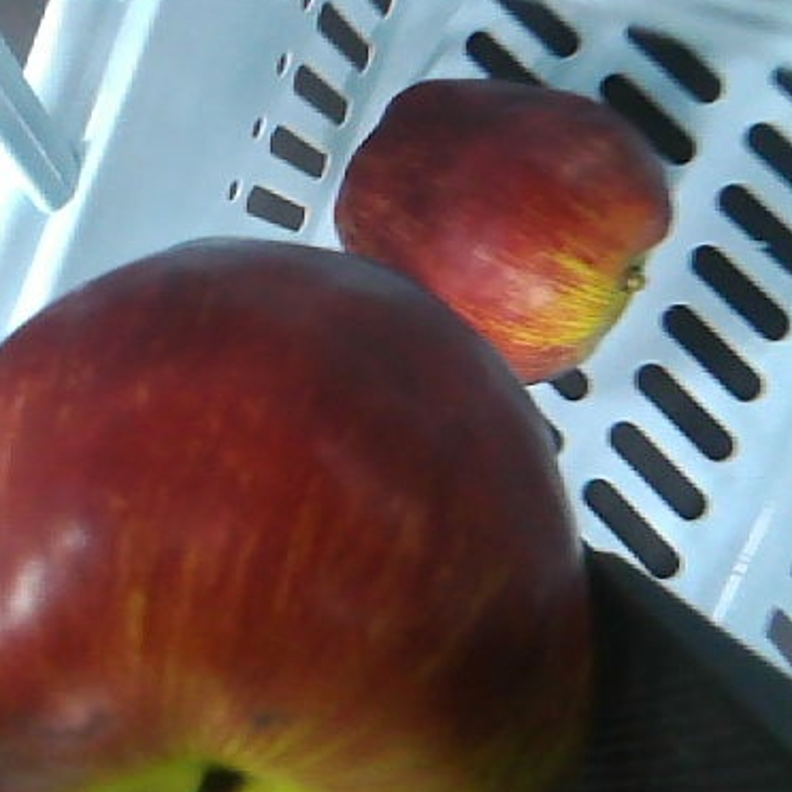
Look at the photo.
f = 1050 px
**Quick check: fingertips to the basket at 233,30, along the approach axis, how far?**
I'd say 13.5 cm.

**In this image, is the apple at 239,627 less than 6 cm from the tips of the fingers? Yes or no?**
yes

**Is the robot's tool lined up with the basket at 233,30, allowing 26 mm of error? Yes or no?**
no

